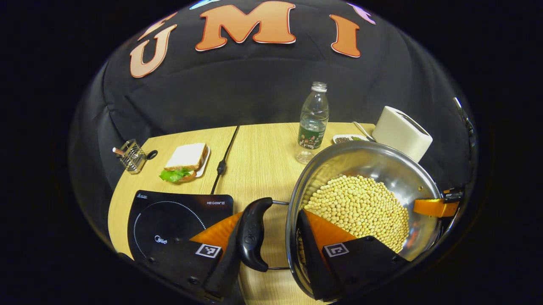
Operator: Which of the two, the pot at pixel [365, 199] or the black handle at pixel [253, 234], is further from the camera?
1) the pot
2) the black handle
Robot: 1)
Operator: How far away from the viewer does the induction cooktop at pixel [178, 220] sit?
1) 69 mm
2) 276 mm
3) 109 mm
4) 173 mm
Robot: 4)
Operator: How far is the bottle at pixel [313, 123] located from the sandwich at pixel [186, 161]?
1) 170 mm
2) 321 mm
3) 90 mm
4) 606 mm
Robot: 2)
